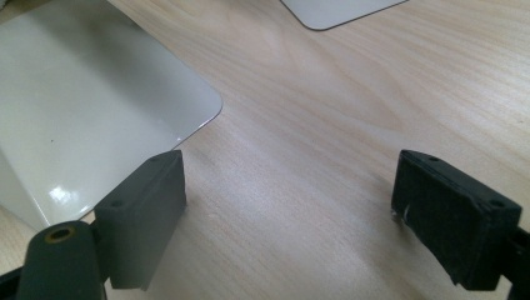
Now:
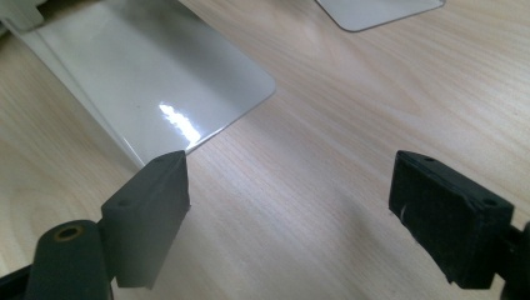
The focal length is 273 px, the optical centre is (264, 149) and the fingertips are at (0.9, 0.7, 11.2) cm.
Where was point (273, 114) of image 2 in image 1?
[216, 140]
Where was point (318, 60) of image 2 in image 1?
[276, 68]
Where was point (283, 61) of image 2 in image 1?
[233, 72]
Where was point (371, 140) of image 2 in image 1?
[339, 167]
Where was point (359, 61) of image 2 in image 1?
[326, 66]
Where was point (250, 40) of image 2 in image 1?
[196, 49]
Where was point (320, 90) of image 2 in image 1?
[277, 106]
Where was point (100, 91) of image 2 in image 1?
[8, 125]
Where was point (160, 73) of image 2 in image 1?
[85, 97]
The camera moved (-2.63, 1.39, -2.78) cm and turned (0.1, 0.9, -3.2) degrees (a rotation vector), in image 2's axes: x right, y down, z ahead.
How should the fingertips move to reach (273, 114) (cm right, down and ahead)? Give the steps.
Same point in image 1: (216, 140)
Lens distortion: small
With the camera's turn undone = (216, 140) rotated by (-0.1, -0.9, 3.2) degrees = (212, 138)
Disparity in x = 212 - 273 = -61 px
Pixels from centre = 212 - 264 = -52 px
Depth = (focal length × move right - pixels from centre × move ahead) / disparity = (273 × (-2.63) - (-52) × (-2.78)) / (-61) = (-717.99 - 144.56) / (-61) = -862.55 / (-61) = 14.1 cm
Right of the camera = (x - centre x) × depth / focal length = (273 - 264) × 14.1 / 273 = 0.5 cm
Down from the camera = (y - centre y) × depth / focal length = (114 - 149) × 14.1 / 273 = -1.8 cm
Offset = (right, down, depth) - fingertips = (0.5, -1.8, 14.1) - (0.9, 0.7, 11.2) = (-0.4, -2.5, 2.9) cm
Between the fingers? no
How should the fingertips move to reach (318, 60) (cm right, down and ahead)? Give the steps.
Same point in image 1: (276, 68)
Lens distortion: small
With the camera's turn undone = (276, 68) rotated by (-0.1, -0.9, 3.2) degrees = (276, 69)
Disparity in x = 276 - 318 = -42 px
Pixels from centre = 276 - 264 = 12 px
Depth = (focal length × move right - pixels from centre × move ahead) / disparity = (273 × (-2.63) - 12 × (-2.78)) / (-42) = (-717.99 - (-33.36)) / (-42) = -684.63 / (-42) = 16.3 cm
Right of the camera = (x - centre x) × depth / focal length = (318 - 264) × 16.3 / 273 = 3.2 cm
Down from the camera = (y - centre y) × depth / focal length = (60 - 149) × 16.3 / 273 = -5.3 cm
Offset = (right, down, depth) - fingertips = (3.2, -5.3, 16.3) - (0.9, 0.7, 11.2) = (2.3, -6.0, 5.1) cm
Between the fingers? no
